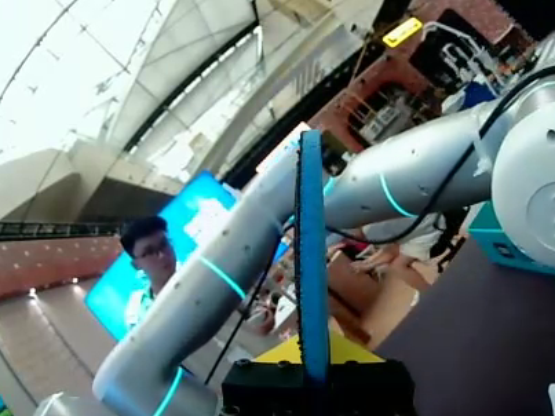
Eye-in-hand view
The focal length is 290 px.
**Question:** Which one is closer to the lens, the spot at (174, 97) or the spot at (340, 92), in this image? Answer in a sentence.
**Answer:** The spot at (174, 97) is in front.

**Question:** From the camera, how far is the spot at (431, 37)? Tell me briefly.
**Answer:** Estimated at 4.39 m.

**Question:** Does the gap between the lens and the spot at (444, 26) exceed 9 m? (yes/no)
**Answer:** No.

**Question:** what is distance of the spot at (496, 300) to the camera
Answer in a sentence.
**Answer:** The camera is 0.52 m from the spot at (496, 300).

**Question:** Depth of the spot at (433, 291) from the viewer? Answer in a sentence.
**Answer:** It's roughly 0.83 m from the lens.

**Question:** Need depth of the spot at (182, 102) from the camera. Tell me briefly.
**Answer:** Looks like 5.65 m.

